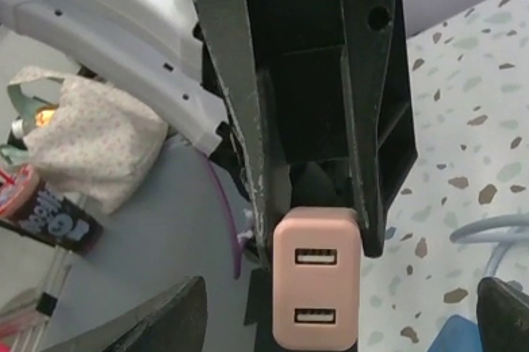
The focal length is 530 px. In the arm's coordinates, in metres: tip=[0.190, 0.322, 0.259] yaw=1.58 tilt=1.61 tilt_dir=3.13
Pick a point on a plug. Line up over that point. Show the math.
Plug: at (315, 240)
Going straight down, the gripper lands at: (352, 298)
Offset right in the image ≈ -0.004 m
Offset up in the image ≈ 0.014 m
Image right, in the arm's axes = (cos(yaw), sin(yaw)) = (cos(1.58), sin(1.58)) = (-0.009, 1.000)
Image up, in the arm's axes = (-sin(yaw), cos(yaw)) = (-1.000, -0.009)
Move = offset right · image right + offset up · image up = -0.004 · (-0.009, 1.000) + 0.014 · (-1.000, -0.009) = (-0.014, -0.004) m
Target = tip + move = (0.190, 0.322) + (-0.014, -0.004) = (0.176, 0.318) m
Distance to move = √((-0.014)² + (-0.004)²) = 0.015 m
Lined up to begin with (within 0.02 m)? 0.015 < 0.02, so yes
